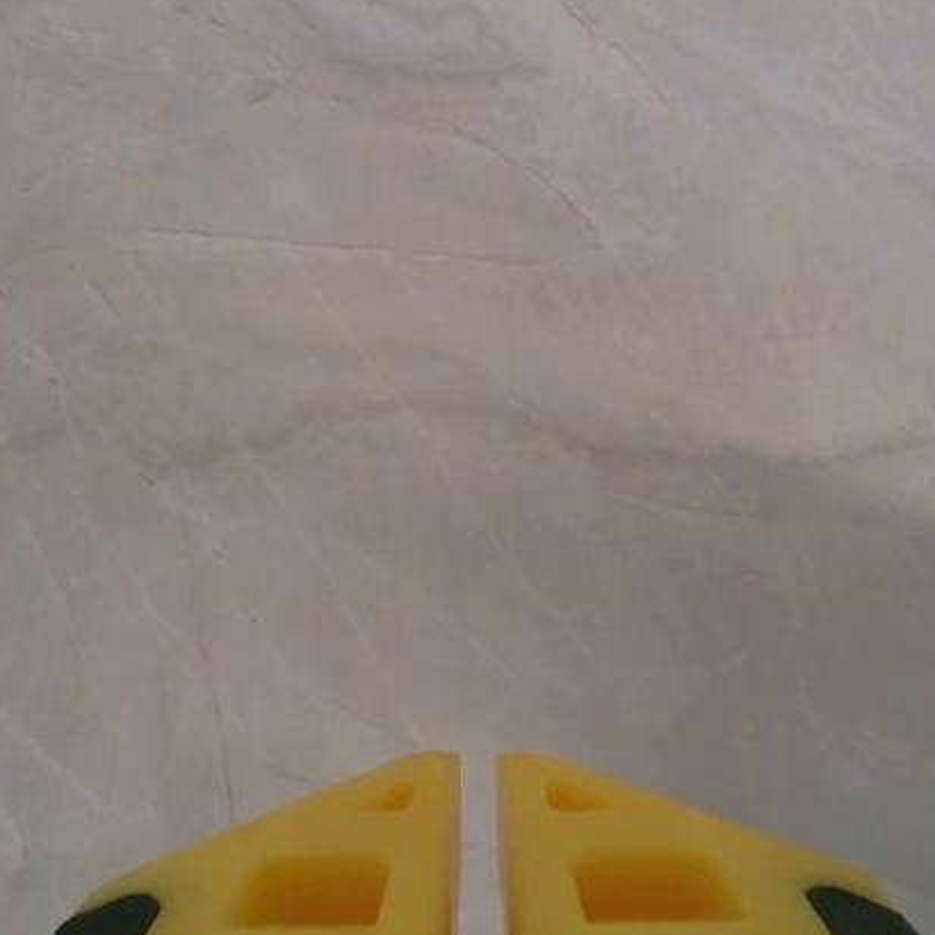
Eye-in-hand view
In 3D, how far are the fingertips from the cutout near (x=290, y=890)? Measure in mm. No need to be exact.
26 mm
